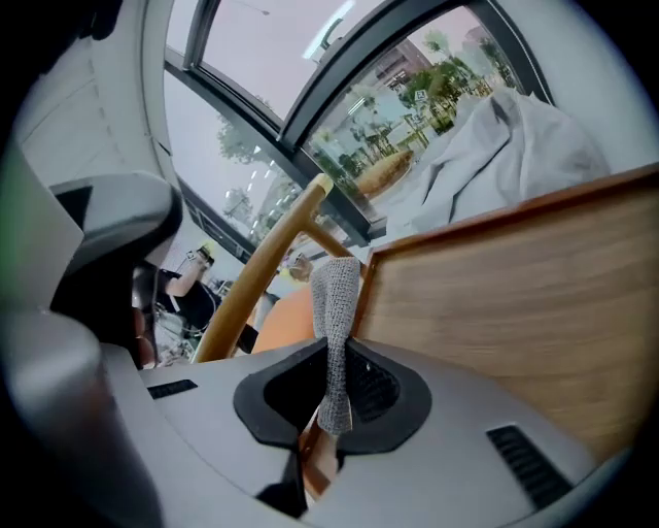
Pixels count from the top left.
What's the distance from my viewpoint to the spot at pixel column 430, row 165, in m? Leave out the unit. 0.398
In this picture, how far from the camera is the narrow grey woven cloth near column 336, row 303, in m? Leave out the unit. 0.105
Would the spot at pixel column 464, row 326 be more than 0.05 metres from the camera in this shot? yes
